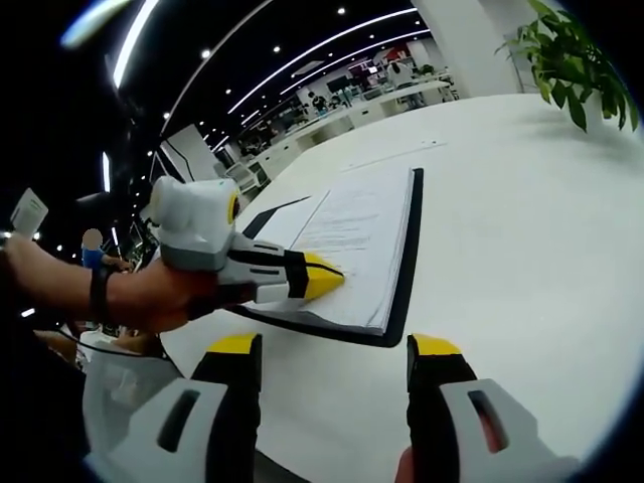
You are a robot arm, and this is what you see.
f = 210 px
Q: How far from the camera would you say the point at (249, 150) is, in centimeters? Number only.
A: 455.1
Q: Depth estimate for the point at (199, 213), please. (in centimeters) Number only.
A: 14.0
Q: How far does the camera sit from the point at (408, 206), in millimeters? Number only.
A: 278
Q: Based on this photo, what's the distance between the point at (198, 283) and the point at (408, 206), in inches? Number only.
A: 10.5
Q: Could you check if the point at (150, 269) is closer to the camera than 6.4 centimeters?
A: No.
